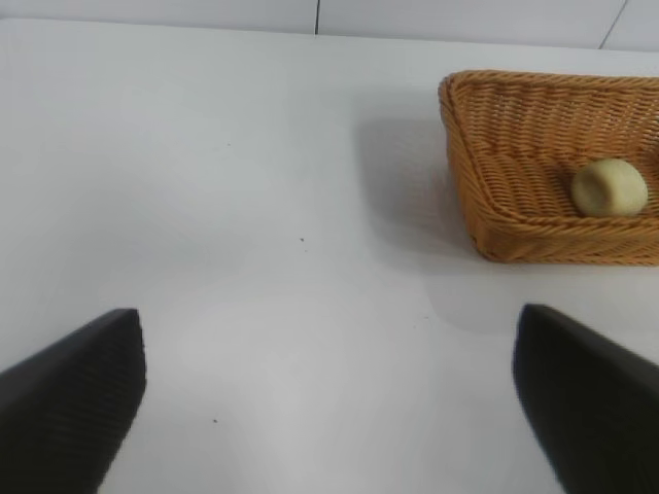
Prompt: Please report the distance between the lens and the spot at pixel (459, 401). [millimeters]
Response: 384 millimeters or so.

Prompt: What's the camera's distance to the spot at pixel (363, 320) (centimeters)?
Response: Around 41.8 centimeters.

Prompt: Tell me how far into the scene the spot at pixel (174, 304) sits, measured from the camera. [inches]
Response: The camera is 16.2 inches from the spot at pixel (174, 304).

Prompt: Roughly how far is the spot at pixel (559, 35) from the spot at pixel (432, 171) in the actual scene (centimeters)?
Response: Estimated: 32.0 centimeters.

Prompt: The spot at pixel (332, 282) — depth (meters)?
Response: The depth is 0.438 meters.

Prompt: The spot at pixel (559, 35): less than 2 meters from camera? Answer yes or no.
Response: yes

